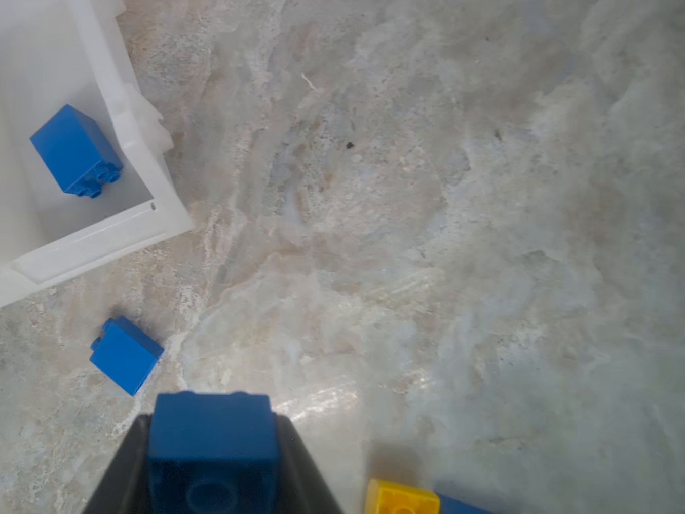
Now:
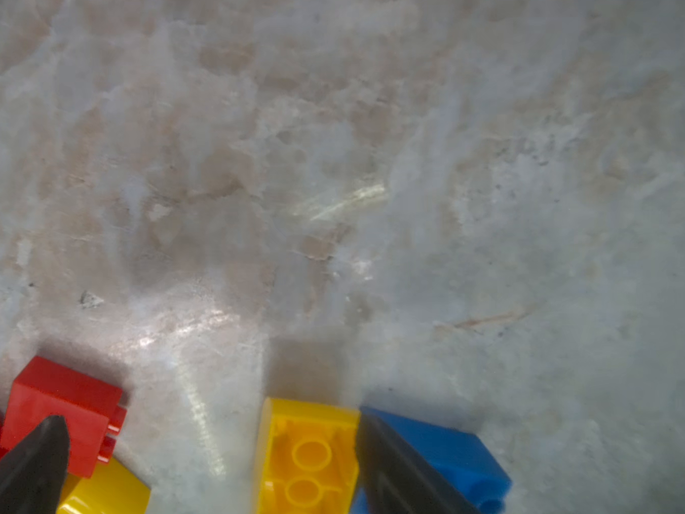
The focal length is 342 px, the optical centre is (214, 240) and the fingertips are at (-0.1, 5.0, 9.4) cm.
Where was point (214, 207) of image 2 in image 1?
[337, 359]
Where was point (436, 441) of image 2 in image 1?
out of view
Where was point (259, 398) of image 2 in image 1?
[364, 479]
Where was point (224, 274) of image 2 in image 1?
[342, 398]
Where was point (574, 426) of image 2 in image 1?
out of view
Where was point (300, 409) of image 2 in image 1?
[395, 486]
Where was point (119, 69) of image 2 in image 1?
[290, 288]
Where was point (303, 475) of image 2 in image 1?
out of view
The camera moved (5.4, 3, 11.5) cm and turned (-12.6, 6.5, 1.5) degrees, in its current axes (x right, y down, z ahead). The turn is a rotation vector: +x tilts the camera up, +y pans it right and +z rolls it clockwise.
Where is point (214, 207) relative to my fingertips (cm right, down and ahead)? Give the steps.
In image 1: (337, 359)
Lens distortion: small
Without the rotation = (337, 359) rotated by (12.6, -6.5, -1.5) degrees = (292, 275)
Shift in x = 292 − 214 = 78 px
Pixels from centre = 292 − 214 = 78 px
Depth = (focal length × move right − pixels from centre × move ahead) ÷ shift = (342 × 5.4 − 78 × 11.5) ÷ 78 = (1846.8 − 897) ÷ 78 = 949.8 ÷ 78 = 12.2 cm
Right of the camera = (x − centre x) × depth ÷ focal length = (214 − 214) × 12.2 ÷ 342 = 0.0 cm
Down from the camera = (y − centre y) × depth ÷ focal length = (207 − 240) × 12.2 ÷ 342 = -1.2 cm
Offset = (right, down, depth) − fingertips = (0.0, -1.2, 12.2) − (-0.1, 5.0, 9.4) = (0.1, -6.2, 2.8) cm
If I closed now, would that point be between the fingertips? no
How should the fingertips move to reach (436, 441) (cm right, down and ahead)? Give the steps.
In image 1: out of view, so can't triangulate
Depth by eye ≈ 12.6 cm
Right of the camera ≈ 8.3 cm
Down from the camera ≈ 7.0 cm
Offset = (right, down, depth) − fingertips = (8.3, 7.0, 12.6) − (-0.1, 5.0, 9.4) = (8.4, 2.0, 3.2) cm
If I closed now, would that point be between the fingertips? no
